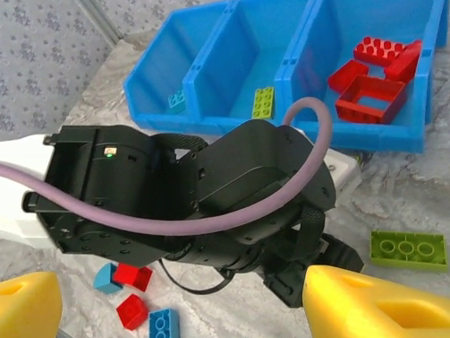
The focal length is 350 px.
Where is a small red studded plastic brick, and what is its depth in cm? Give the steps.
Position in the image: (133, 310)
Edge pixels: (122, 322), (144, 302)
Size in pixels = √((144 - 122)² + (322 - 302)²) = 30 px
Actual size ≈ 3.7 cm
Depth = focal length × actual size / size in pixels = 350 × 3.7 / 30 = 43.2 cm
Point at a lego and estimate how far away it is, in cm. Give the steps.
Position in the image: (394, 249)
Edge pixels: (408, 267), (410, 233)
Size in pixels = √((410 - 408)² + (267 - 233)²) = 34 px
Actual size ≈ 3.4 cm
Depth = focal length × actual size / size in pixels = 350 × 3.4 / 34 = 35.0 cm
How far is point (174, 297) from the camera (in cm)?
46.1
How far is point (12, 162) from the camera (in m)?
0.213
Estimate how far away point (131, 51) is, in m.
0.949
